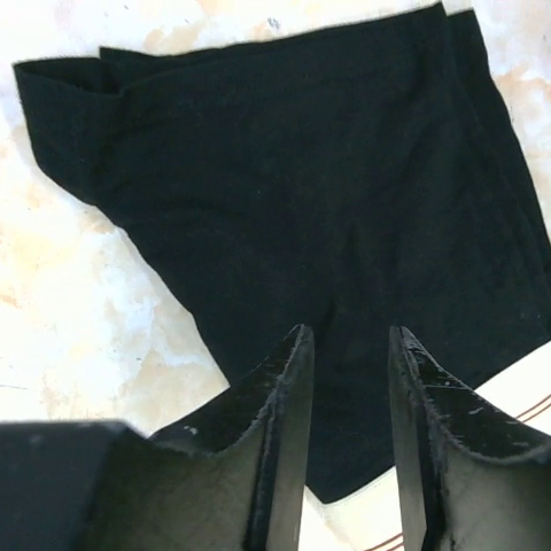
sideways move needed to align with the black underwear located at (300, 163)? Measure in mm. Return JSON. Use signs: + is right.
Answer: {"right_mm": -22}
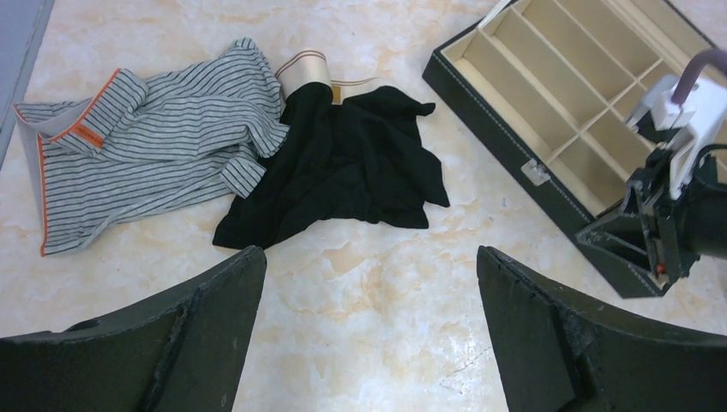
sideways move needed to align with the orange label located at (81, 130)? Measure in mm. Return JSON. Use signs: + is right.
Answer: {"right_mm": -261}
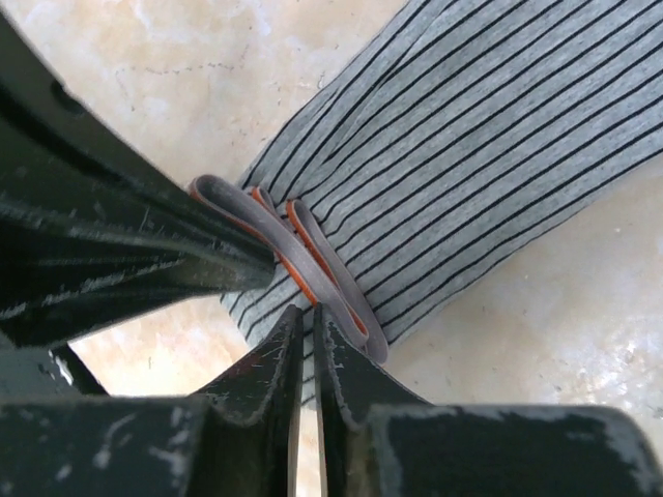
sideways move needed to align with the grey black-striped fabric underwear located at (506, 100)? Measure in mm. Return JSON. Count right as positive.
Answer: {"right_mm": 63}
